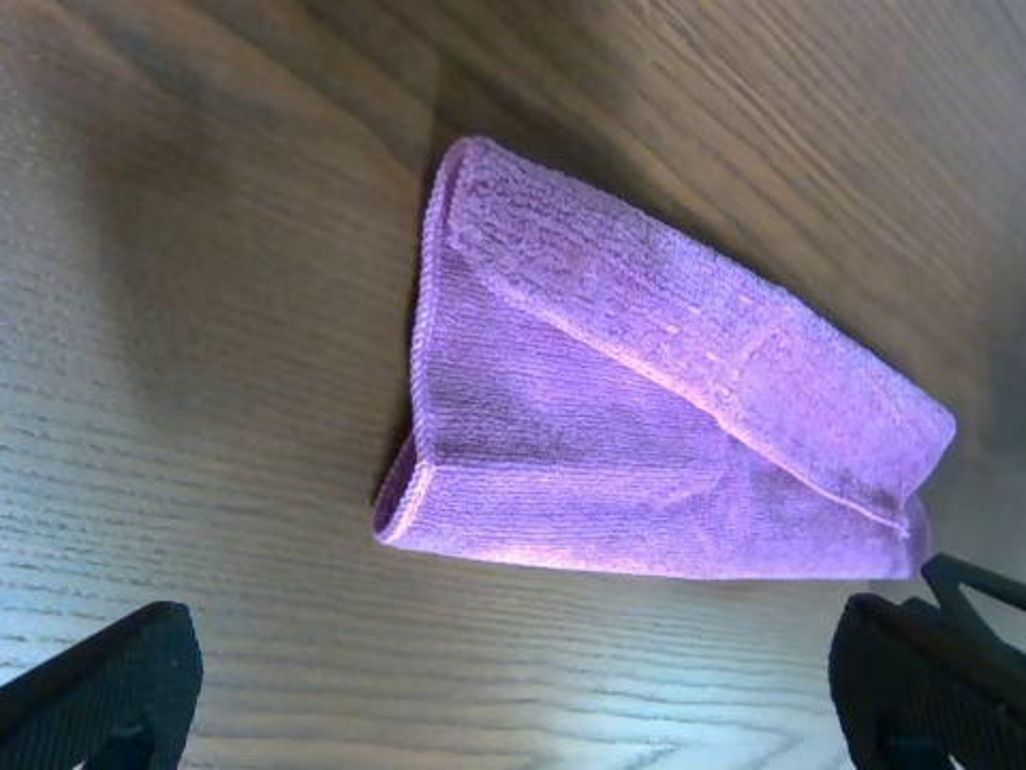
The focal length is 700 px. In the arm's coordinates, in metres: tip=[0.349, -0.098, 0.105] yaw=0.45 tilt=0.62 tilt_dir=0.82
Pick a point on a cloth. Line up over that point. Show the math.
Cloth: at (670, 435)
Where the gripper would land: (264, 422)
Gap right in the image ≈ 0.143 m
Gap up in the image ≈ -0.024 m
Image right, in the arm's axes = (cos(yaw), sin(yaw)) = (cos(0.45), sin(0.45)) = (0.900, 0.435)
Image up, in the arm's axes = (-sin(yaw), cos(yaw)) = (-0.435, 0.900)
Move = gap right × image right + gap up × image up = 0.143 × (0.900, 0.435) + (-0.024) × (-0.435, 0.900) = (0.139, 0.041) m
Goal = tip + move = (0.349, -0.098) + (0.139, 0.041) = (0.488, -0.057) m
Length of the move = √(0.139² + 0.041²) = 0.145 m
Lined up already (within 0.02 m)? 0.145 ≥ 0.02, so no
